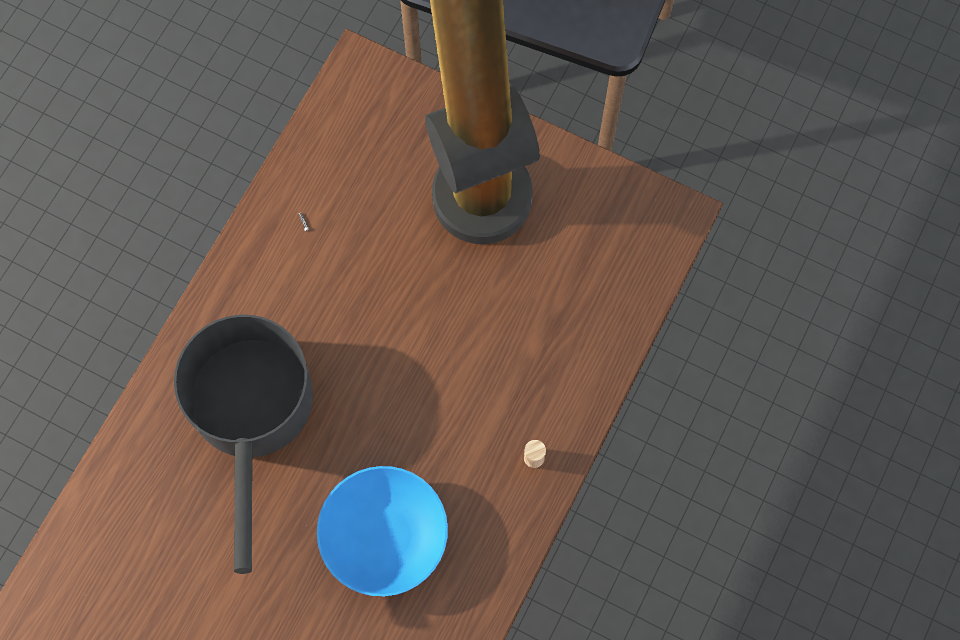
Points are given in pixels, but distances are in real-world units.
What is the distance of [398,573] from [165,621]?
0.303 metres

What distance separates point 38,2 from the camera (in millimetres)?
2992

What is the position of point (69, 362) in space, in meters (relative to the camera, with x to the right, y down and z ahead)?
(-0.765, 0.079, 2.751)

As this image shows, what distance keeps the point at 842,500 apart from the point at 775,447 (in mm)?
151

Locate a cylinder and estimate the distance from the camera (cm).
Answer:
(534, 453), 190.6 cm

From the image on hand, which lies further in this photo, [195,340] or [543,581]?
[543,581]

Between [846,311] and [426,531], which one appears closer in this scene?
[426,531]

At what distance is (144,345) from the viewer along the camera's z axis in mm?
2761

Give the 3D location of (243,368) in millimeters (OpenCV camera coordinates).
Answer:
(-318, 65, 1983)

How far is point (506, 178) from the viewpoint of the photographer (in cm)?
193.5

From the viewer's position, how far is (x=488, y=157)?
1835 mm

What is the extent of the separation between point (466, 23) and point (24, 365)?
1.473 m

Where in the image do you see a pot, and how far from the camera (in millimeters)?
(244,401), 1968 millimeters

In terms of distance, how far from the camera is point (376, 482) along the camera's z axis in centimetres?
191.6

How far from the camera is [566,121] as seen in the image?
9.532 feet

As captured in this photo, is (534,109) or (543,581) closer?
(543,581)

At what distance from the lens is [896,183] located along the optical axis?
2.862 metres

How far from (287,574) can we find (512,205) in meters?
0.579

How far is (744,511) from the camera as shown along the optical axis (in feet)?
8.727
